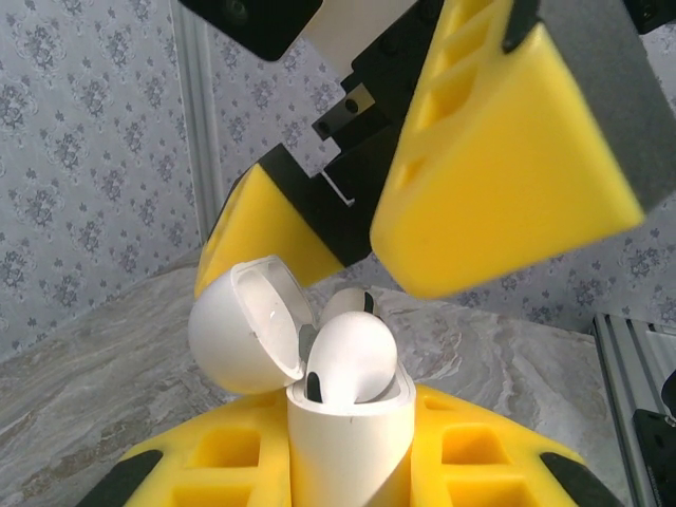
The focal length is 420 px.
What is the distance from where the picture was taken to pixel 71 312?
62.5 centimetres

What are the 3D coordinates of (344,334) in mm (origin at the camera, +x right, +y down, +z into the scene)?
(2, 13, 69)

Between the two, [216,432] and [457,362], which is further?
[457,362]

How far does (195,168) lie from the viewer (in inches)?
32.14

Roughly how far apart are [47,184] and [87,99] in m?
0.133

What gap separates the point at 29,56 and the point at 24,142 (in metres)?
0.103

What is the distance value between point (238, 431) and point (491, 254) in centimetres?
5.1

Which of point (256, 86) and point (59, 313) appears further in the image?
point (256, 86)

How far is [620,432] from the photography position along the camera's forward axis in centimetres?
44.5

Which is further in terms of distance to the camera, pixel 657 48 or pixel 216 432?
pixel 657 48

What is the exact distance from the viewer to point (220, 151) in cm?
82.3

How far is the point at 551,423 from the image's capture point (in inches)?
17.94

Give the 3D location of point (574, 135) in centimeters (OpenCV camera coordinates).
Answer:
(3.1, -1.5, 5.3)

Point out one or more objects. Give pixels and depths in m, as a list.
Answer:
- white charging case (348, 443): 0.059 m

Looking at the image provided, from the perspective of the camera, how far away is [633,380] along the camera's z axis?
0.515 metres

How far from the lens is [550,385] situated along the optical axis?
0.508 meters

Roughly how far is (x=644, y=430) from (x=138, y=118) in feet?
2.617

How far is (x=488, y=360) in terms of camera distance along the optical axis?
546 mm
